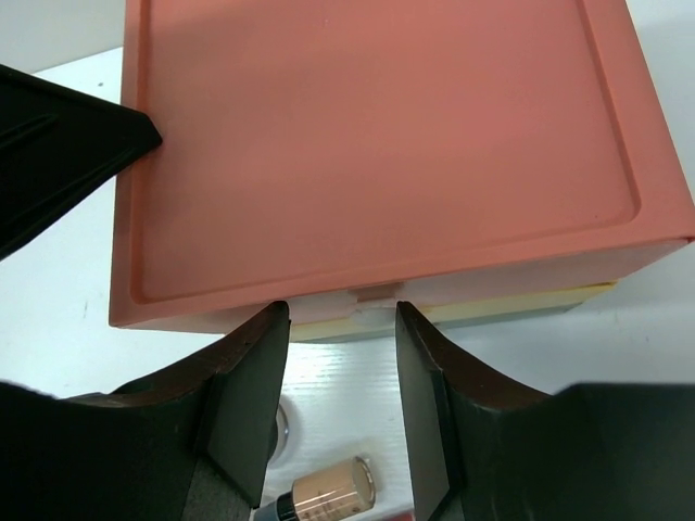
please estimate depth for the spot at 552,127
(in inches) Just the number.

4.7

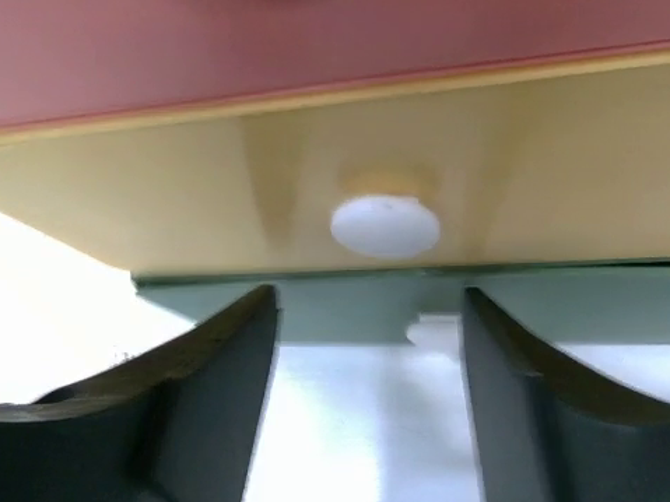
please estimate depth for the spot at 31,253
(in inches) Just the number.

11.7

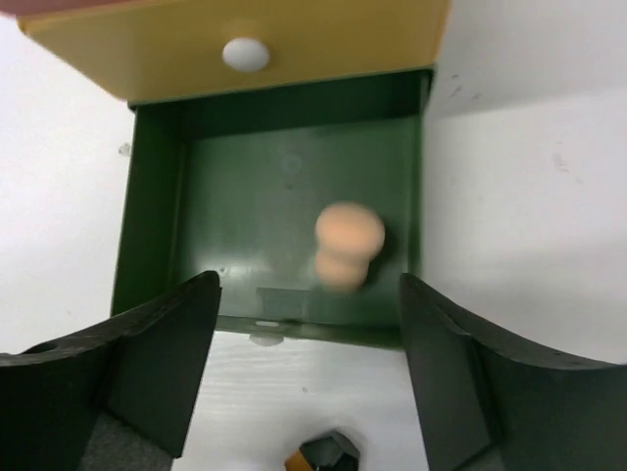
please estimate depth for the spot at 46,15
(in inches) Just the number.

6.3

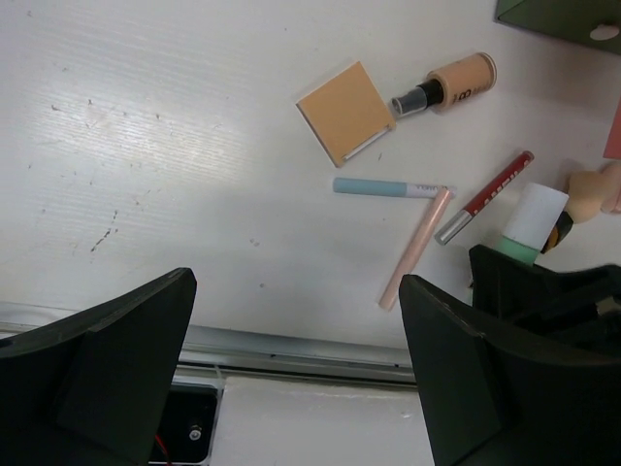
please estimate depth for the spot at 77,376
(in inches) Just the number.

3.0

